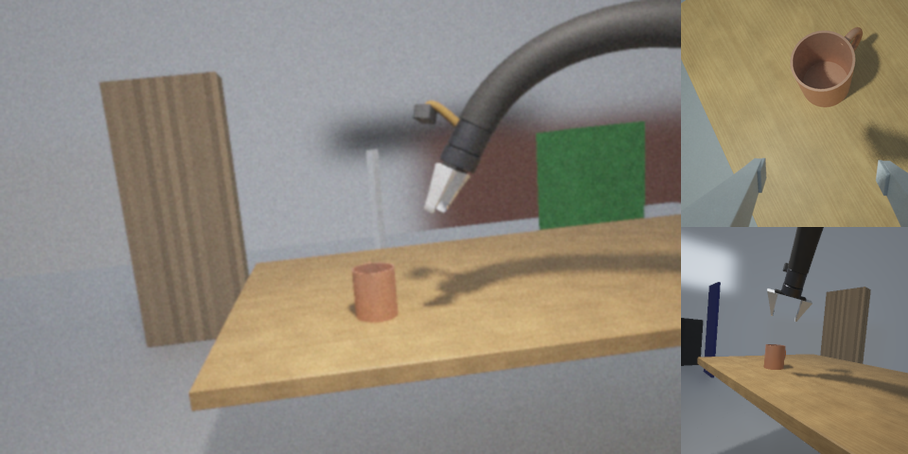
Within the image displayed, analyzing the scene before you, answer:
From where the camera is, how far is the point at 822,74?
1.104 ft

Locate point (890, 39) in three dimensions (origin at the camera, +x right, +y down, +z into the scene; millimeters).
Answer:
(149, -115, 330)

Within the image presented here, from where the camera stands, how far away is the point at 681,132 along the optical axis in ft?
3.812

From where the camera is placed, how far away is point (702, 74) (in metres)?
0.381

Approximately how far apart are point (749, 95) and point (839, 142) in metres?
0.164

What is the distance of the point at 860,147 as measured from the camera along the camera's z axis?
31.0cm

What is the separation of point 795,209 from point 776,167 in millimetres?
66

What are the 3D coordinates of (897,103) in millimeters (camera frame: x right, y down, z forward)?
(151, -14, 311)

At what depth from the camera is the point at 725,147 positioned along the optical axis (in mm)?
349

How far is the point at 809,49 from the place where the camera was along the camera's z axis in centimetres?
29.0

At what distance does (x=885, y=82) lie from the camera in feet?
1.050

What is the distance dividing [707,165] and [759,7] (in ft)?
3.037

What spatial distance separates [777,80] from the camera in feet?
1.158

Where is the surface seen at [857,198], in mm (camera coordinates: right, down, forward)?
(88, 119, 299)

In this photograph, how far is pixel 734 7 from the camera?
39.4 cm

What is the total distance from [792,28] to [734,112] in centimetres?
17.1
